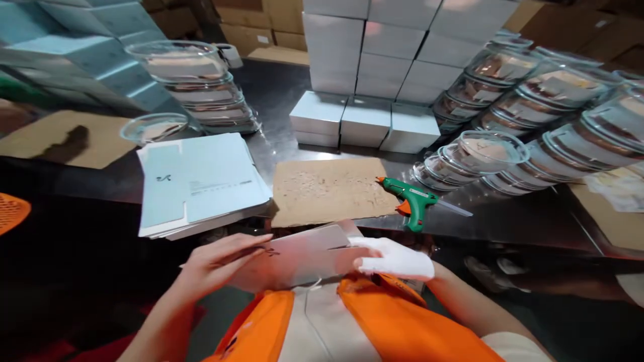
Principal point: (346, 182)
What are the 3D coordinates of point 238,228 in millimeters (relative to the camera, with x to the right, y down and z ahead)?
(-698, 394, 1033)

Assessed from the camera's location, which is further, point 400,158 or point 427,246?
point 400,158

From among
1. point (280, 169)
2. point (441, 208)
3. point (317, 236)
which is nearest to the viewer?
point (317, 236)

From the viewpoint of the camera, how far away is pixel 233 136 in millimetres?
444

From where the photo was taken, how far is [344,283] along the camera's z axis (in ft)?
1.224

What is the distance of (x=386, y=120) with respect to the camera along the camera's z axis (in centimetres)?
45.4

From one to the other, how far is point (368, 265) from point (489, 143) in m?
0.412

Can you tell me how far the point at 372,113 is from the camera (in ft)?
1.519

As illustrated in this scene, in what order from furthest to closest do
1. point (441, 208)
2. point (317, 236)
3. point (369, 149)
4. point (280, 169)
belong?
point (369, 149), point (280, 169), point (441, 208), point (317, 236)

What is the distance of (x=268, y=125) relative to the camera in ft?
1.998

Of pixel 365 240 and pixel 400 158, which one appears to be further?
pixel 400 158

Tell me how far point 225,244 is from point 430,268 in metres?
0.304

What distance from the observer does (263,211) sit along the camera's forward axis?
396 mm

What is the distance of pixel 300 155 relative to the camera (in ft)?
1.692

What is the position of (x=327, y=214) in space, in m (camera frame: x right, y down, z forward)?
(-0.047, 0.108, 0.407)

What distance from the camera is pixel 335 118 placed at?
17.34 inches

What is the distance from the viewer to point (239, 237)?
0.817 ft

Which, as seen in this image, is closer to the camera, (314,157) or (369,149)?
(314,157)

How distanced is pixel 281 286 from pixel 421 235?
416 mm

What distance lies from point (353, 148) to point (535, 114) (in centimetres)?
48.3

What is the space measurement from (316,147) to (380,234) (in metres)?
0.566

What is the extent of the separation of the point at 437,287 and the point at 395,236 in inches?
11.69

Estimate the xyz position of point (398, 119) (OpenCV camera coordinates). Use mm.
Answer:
(150, -242, 459)
